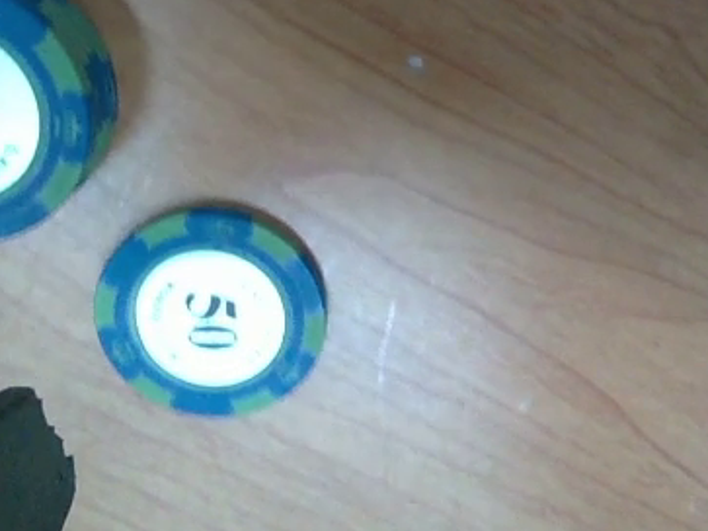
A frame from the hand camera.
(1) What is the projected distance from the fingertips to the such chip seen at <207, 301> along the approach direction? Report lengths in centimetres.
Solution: Moving straight along its axis, the tool tip reaches the level of the such chip seen at <207, 301> after 3.5 cm.
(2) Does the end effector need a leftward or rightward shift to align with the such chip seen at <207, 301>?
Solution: The side of the gripper that the such chip seen at <207, 301> is on is the left.
